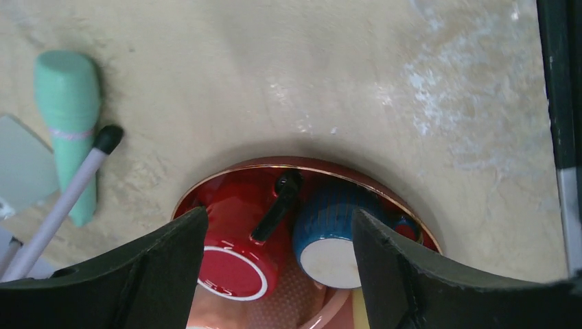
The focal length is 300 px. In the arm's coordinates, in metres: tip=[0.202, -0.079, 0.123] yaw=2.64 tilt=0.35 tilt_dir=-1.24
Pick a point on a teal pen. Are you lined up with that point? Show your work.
Teal pen: at (67, 97)
Spot straight below the gripper: (321, 118)
Gap right in the picture ≈ -0.199 m
Gap up in the picture ≈ 0.014 m
Picture right, in the arm's axes = (cos(yaw), sin(yaw)) = (cos(2.64), sin(2.64)) = (-0.877, 0.481)
Picture up, in the arm's axes = (-sin(yaw), cos(yaw)) = (-0.481, -0.877)
Move = gap right × picture right + gap up × picture up = -0.199 × (-0.877, 0.481) + 0.014 × (-0.481, -0.877) = (0.168, -0.108) m
Goal = tip + move = (0.202, -0.079) + (0.168, -0.108) = (0.370, -0.187) m
Length of the move = √(0.168² + (-0.108)²) = 0.200 m
Lined up (within 0.02 m)? 0.200 ≥ 0.02, so no
